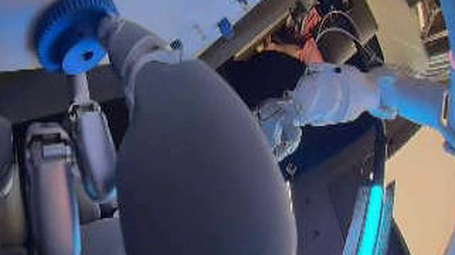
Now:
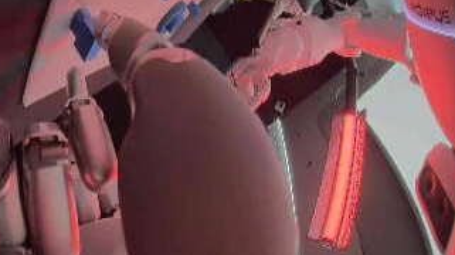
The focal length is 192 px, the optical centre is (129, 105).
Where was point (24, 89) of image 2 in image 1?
out of view
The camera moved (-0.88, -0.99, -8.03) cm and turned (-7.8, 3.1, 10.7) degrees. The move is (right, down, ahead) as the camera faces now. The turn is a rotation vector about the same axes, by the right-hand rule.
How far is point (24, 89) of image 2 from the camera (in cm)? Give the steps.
In image 1: out of view, so can't triangulate
Depth by eye: about 16.1 cm
